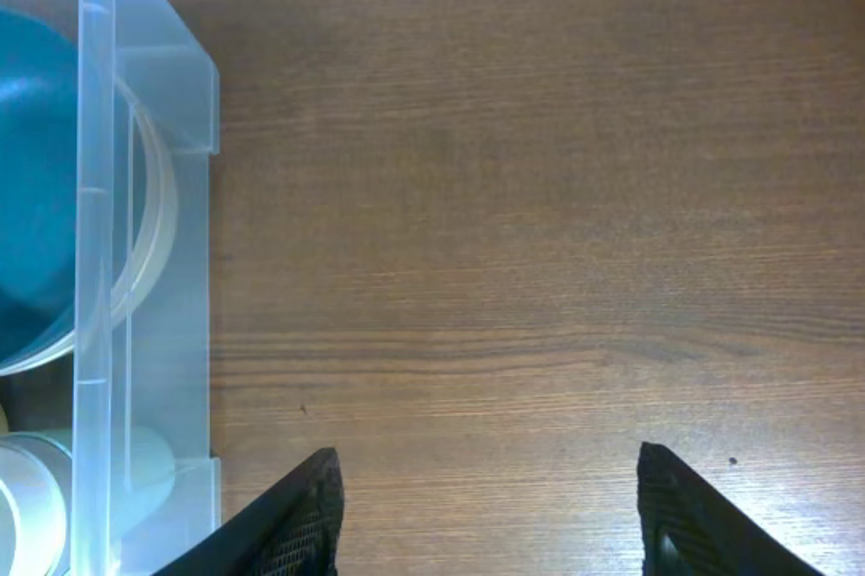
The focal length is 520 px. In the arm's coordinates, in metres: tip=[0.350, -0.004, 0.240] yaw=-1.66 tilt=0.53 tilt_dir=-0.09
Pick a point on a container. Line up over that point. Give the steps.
Container: at (146, 69)
Where the gripper would land: (478, 379)
Gap right in the picture ≈ -0.173 m
Gap up in the picture ≈ 0.163 m
Picture right, in the arm's axes = (cos(yaw), sin(yaw)) = (cos(-1.66), sin(-1.66)) = (-0.089, -0.996)
Picture up, in the arm's axes = (-sin(yaw), cos(yaw)) = (0.996, -0.089)
Move = gap right × picture right + gap up × picture up = -0.173 × (-0.089, -0.996) + 0.163 × (0.996, -0.089) = (0.178, 0.158) m
New position = tip + move = (0.350, -0.004) + (0.178, 0.158) = (0.528, 0.154) m
Length of the move = √(0.178² + 0.158²) = 0.238 m
Already lined up (within 0.02 m)? 0.238 ≥ 0.02, so no
